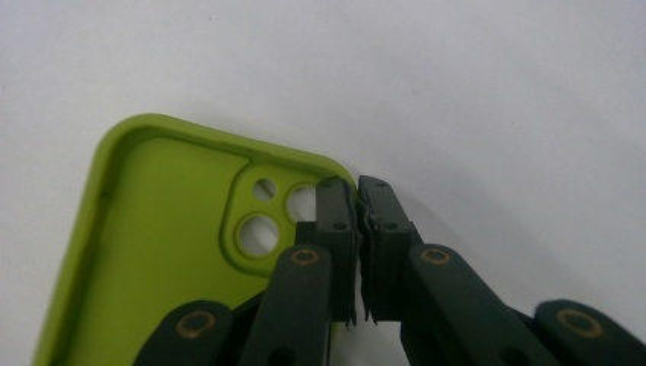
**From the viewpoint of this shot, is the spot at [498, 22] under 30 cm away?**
Yes

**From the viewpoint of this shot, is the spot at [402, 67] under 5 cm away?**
No

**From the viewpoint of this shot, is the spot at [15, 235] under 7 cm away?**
No

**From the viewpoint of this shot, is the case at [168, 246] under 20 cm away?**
Yes

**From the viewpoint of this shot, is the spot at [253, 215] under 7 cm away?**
No

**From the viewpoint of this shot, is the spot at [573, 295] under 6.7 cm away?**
No

